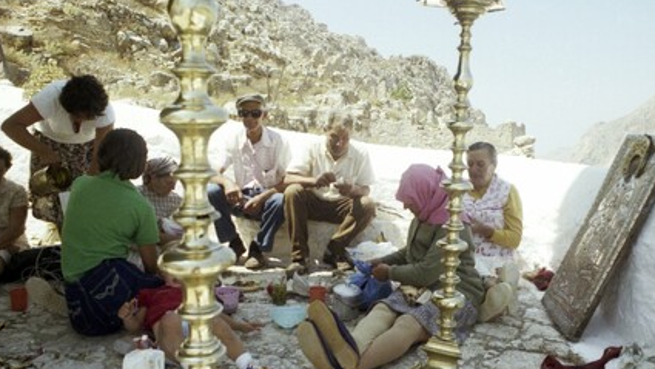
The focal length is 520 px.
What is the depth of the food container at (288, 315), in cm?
350.4
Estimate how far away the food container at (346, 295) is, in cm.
358.0
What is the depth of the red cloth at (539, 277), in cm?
450.6
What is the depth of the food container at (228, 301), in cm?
358.2
